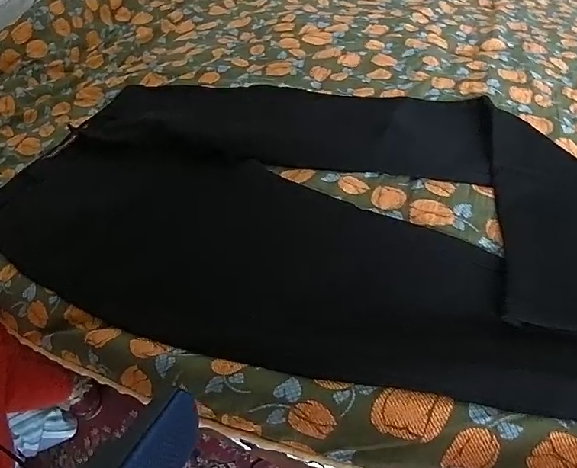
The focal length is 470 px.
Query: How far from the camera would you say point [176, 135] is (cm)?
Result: Approximately 55.9 centimetres
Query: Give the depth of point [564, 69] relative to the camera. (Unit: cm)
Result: Approximately 65.1 centimetres
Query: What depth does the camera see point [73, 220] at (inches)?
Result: Approximately 19.4 inches
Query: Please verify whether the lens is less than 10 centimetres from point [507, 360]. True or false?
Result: False
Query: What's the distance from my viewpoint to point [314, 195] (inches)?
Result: Approximately 18.0 inches
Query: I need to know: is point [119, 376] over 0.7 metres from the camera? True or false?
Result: False
